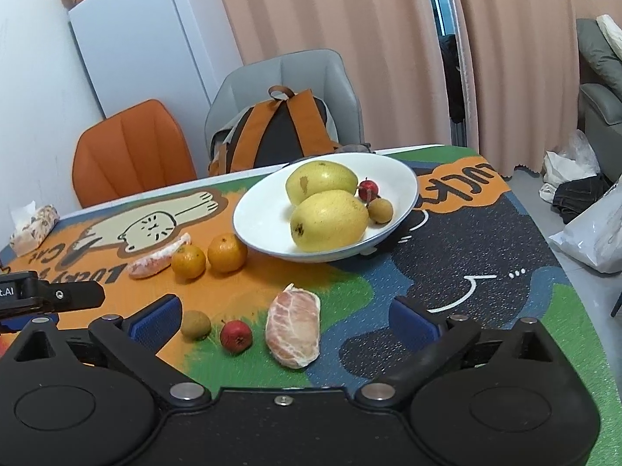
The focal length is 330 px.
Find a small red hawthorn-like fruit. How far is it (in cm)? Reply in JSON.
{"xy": [236, 335], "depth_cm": 24.2}
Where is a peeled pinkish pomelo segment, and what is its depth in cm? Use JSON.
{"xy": [294, 332], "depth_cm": 23.2}
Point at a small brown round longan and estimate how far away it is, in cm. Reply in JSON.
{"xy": [195, 324], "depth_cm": 26.5}
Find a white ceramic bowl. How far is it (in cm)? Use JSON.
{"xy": [266, 202], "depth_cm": 40.0}
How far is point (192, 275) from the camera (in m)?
0.341
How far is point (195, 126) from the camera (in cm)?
116.4
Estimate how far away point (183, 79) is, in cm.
107.3
